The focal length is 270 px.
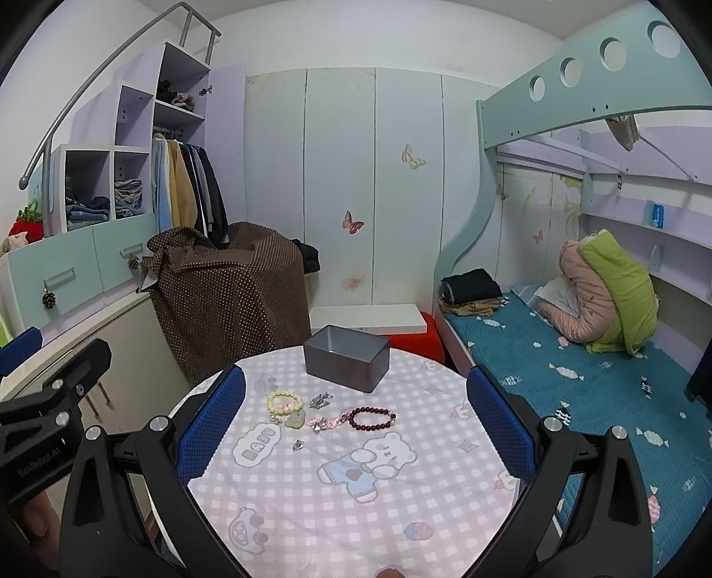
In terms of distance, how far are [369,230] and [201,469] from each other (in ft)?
5.041

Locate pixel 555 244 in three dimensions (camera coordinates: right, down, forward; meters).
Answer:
(1.378, -0.313, 1.511)

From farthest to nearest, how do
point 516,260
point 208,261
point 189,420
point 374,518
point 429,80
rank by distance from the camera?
1. point 516,260
2. point 429,80
3. point 208,261
4. point 374,518
5. point 189,420

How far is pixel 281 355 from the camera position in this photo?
22.95 inches

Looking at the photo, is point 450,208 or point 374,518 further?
point 450,208

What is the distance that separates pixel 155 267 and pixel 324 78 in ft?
4.378

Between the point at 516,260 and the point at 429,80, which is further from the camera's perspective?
the point at 516,260

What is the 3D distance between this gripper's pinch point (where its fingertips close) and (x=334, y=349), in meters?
0.364

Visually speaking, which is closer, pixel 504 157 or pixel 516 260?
pixel 504 157

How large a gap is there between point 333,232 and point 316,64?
3.469 ft

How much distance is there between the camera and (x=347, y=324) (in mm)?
1418

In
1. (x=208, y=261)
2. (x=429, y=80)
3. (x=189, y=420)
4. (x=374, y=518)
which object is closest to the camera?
(x=189, y=420)

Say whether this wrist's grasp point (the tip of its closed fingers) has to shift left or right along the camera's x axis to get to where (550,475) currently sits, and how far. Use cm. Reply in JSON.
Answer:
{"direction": "right", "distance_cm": 4.6}

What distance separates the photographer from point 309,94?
4.164 ft

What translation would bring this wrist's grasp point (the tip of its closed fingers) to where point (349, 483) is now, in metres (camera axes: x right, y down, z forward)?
(-0.008, 0.210, 0.157)

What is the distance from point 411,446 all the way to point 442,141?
1534 mm

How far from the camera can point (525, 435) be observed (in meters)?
0.061

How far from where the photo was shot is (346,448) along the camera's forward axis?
34.5 cm

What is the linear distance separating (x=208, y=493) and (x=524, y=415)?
37.7cm

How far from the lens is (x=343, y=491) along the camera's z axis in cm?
27.5

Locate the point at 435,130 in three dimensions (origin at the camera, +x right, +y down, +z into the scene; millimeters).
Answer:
(456, -909, 1338)

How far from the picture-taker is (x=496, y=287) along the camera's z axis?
134.7 cm

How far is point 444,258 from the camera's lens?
5.127 feet

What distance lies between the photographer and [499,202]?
4.772 feet

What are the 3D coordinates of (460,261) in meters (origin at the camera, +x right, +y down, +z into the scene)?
(0.631, -0.169, 1.572)

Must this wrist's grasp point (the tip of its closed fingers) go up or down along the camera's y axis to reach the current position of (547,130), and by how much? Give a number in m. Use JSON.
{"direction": "up", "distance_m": 0.644}

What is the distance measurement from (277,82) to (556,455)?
180.8 cm
